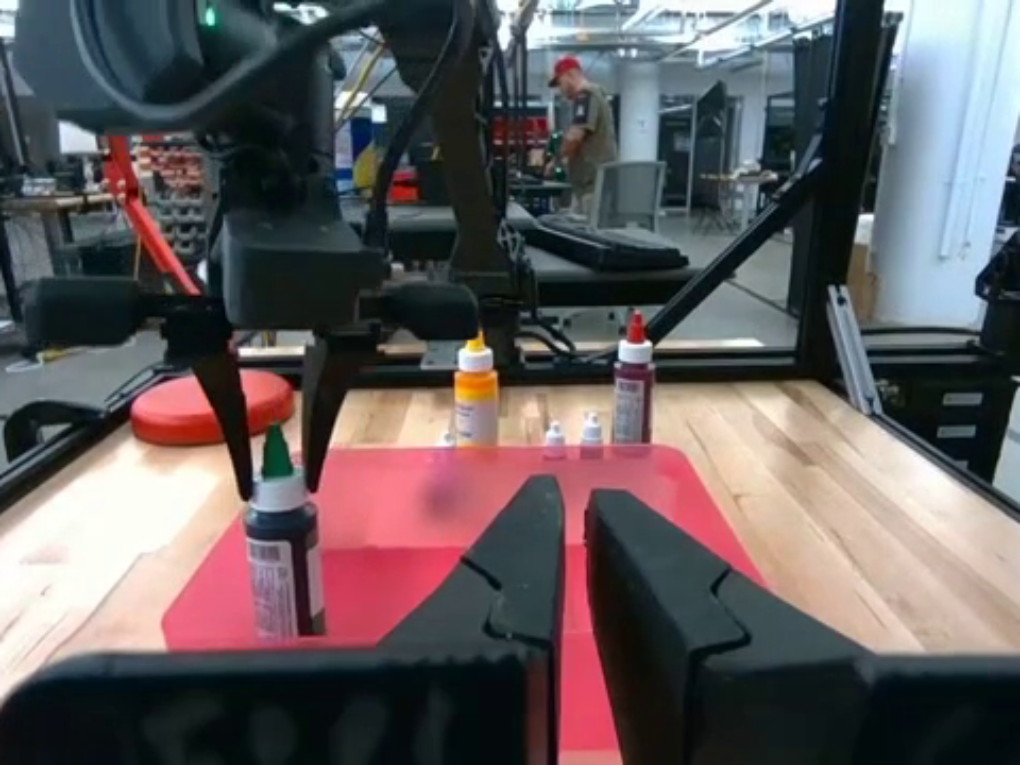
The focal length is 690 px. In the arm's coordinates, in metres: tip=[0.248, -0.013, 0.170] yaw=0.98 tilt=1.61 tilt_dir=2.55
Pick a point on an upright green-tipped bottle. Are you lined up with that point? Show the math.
Upright green-tipped bottle: at (277, 557)
Where the gripper would land, going straight down: below the image
Error right in the image ≈ -0.131 m
Error up in the image ≈ 0.200 m
Image right, in the arm's axes = (cos(yaw), sin(yaw)) = (cos(0.98), sin(0.98)) = (0.557, 0.830)
Image up, in the arm's axes = (-sin(yaw), cos(yaw)) = (-0.830, 0.557)
Move = error right · image right + error up · image up = -0.131 · (0.557, 0.830) + 0.200 · (-0.830, 0.557) = (-0.239, 0.003) m
Target = tip + move = (0.248, -0.013) + (-0.239, 0.003) = (0.009, -0.010) m
Distance to move = √((-0.239)² + 0.003²) = 0.239 m
Lined up (within 0.02 m)? 0.239 ≥ 0.02, so no
